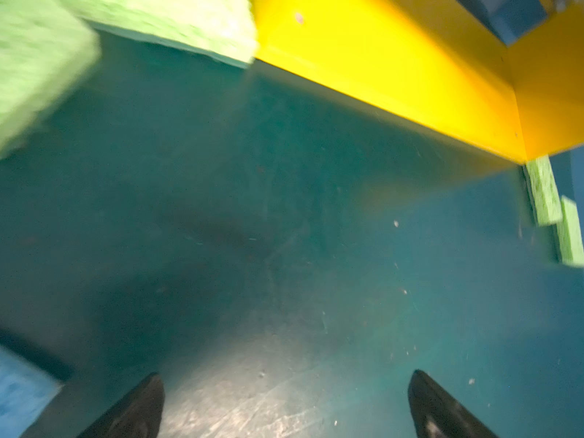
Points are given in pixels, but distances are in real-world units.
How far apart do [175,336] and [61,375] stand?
1.88 inches

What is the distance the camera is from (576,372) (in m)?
0.418

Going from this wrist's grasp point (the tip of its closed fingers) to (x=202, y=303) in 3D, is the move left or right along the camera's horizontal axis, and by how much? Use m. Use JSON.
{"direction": "left", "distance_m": 0.049}

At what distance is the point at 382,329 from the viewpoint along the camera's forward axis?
0.677 ft

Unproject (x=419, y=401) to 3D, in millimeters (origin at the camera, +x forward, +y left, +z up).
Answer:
(79, -43, -57)

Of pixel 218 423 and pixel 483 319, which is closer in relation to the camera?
pixel 218 423

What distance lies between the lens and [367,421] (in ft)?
0.595

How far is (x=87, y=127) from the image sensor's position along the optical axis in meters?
0.127

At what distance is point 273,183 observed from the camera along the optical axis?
6.97 inches

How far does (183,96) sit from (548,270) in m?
0.587

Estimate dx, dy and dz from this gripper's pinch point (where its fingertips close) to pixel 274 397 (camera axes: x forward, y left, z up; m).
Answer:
(0.058, 0.008, -0.049)

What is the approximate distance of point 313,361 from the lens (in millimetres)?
168

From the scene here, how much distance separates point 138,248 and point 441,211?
0.295 meters

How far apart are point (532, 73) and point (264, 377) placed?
0.574m

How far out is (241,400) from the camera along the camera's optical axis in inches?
5.47

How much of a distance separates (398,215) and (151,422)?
9.18 inches

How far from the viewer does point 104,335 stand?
0.113m

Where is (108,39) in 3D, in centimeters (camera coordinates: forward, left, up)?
(14.1, 10.2, 9.3)

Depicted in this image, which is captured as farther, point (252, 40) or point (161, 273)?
point (252, 40)

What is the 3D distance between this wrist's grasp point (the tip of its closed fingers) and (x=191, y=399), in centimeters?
7.2

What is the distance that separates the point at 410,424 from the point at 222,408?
17.1 cm

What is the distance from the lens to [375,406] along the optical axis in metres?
0.188

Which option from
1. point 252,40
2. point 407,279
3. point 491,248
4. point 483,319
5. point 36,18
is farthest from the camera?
point 491,248

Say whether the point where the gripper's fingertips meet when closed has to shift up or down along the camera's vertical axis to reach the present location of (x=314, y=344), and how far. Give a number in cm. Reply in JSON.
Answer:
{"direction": "down", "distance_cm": 2.7}

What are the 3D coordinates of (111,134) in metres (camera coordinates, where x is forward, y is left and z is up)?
(0.132, 0.096, 0.042)

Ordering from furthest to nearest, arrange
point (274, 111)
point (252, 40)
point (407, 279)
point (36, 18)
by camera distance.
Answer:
point (407, 279)
point (274, 111)
point (252, 40)
point (36, 18)

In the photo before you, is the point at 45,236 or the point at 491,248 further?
the point at 491,248
